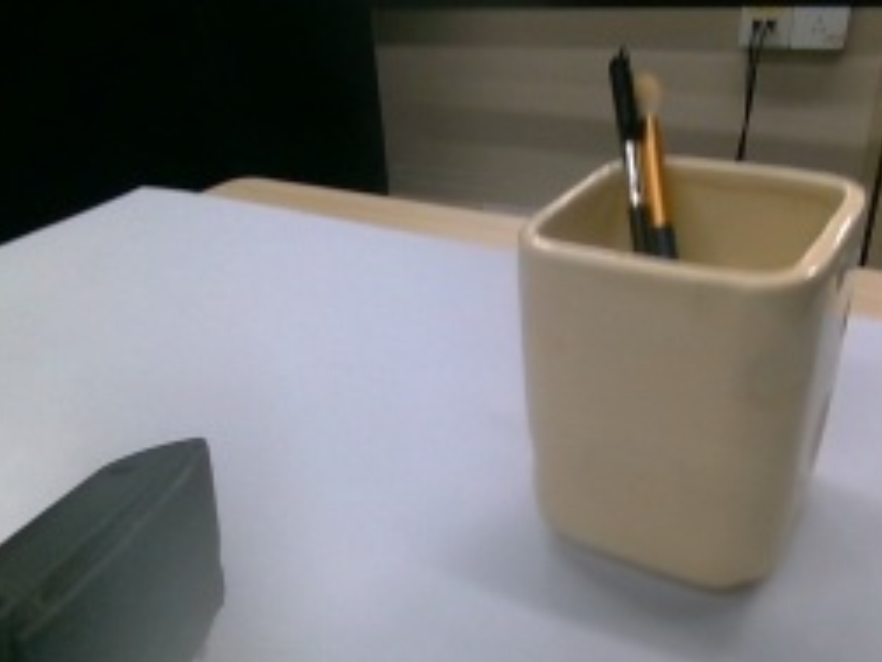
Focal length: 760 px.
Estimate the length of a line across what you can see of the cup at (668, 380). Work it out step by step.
True span ≈ 13.3 cm
Endpoints: (640, 566), (702, 157)
Apparent span = √((702 - 640)² + (566 - 157)²) = 414 px
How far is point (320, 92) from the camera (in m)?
1.263
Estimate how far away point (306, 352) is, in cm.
39.1
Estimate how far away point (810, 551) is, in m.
0.253
